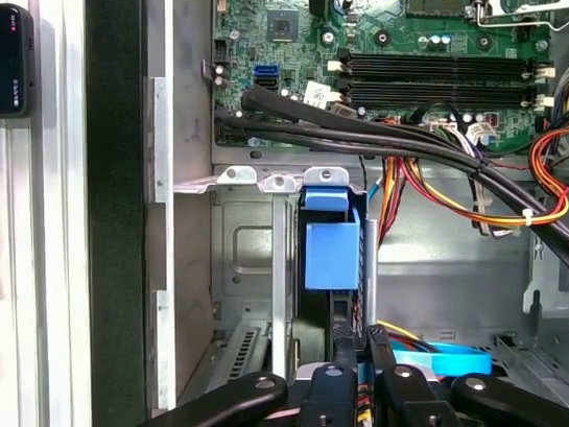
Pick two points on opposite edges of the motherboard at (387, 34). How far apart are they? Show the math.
Physical span ≈ 24.6 cm
Edge pixels: (214, 30), (549, 38)
Span in pixels = √((549 − 214)² + (38 − 30)²) = 335 px
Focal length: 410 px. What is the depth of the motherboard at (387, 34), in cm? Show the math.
Distance from the camera = focal length × physical span / span in pixels = 410 × 24.6 / 335 = 30.1 cm
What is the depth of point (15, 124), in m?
0.308
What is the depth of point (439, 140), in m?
0.248
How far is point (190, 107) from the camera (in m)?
0.253
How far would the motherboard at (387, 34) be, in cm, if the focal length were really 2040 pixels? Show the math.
Distance from the camera = focal length × physical span / span in pixels = 2040 × 24.6 / 335 = 149.8 cm
